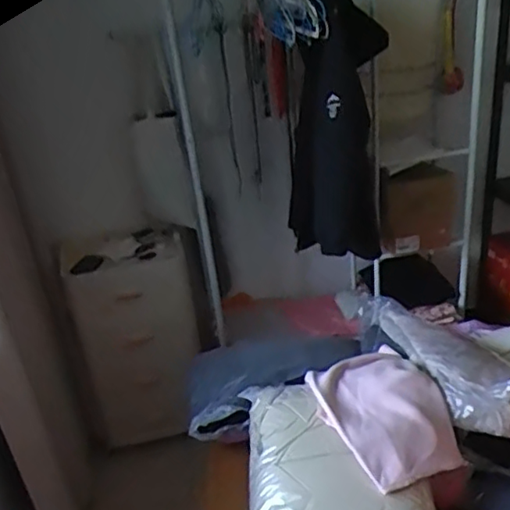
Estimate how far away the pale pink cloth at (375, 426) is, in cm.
121.3
